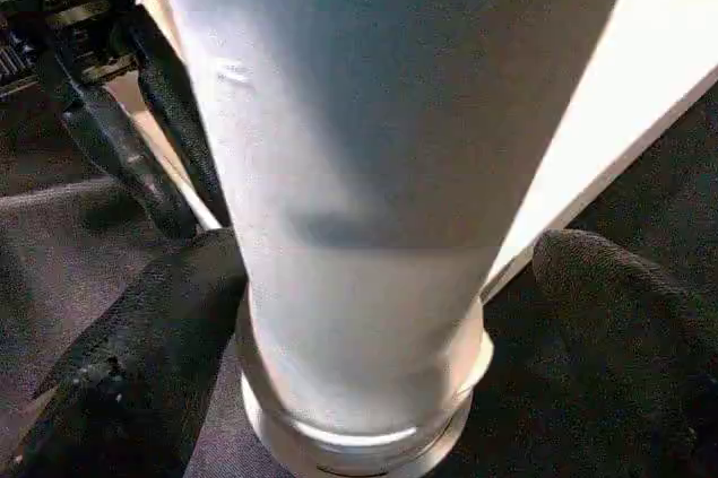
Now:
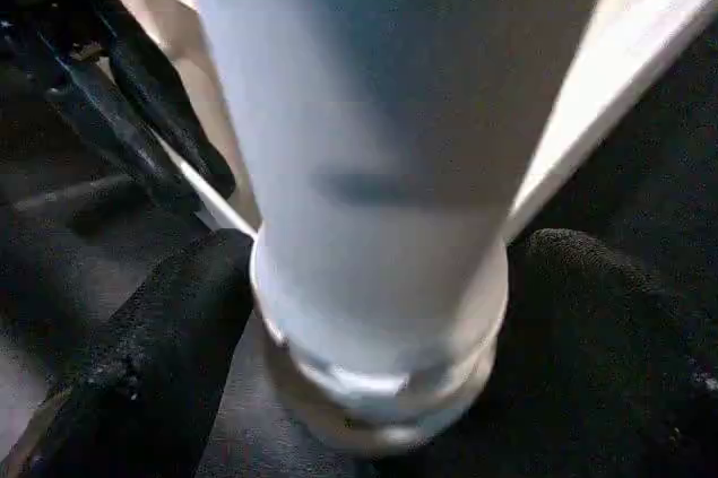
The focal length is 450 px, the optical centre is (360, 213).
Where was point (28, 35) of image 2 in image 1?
[54, 57]
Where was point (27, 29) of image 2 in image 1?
[53, 52]
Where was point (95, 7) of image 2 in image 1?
[119, 33]
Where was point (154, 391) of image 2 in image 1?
on the gripper
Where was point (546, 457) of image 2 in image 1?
out of view
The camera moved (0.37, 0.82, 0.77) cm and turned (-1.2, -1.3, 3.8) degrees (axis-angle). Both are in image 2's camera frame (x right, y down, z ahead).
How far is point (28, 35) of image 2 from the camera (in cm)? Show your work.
Match in image 1: (54, 57)
Lens distortion: small
With the camera's turn undone = (54, 57) rotated by (1.2, 1.3, -3.8) degrees = (57, 69)
Disparity in y = 69 − 35 = 34 px
Pixels from centre = 69 − 213 = -144 px
Depth = (focal length × move down − pixels from centre × move ahead) ÷ disparity = (450 × 0.82 − (-144) × 0.77) ÷ 34 = (369 − (-110.88)) ÷ 34 = 479.88 ÷ 34 = 14.1 cm
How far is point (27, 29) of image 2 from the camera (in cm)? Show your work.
Match in image 1: (53, 52)
Lens distortion: small
With the camera's turn undone = (53, 52) rotated by (1.2, 1.3, -3.8) degrees = (55, 64)
Disparity in y = 64 − 29 = 35 px
Pixels from centre = 64 − 213 = -149 px
Depth = (focal length × move down − pixels from centre × move ahead) ÷ disparity = (450 × 0.82 − (-149) × 0.77) ÷ 35 = (369 − (-114.73)) ÷ 35 = 483.73 ÷ 35 = 13.8 cm
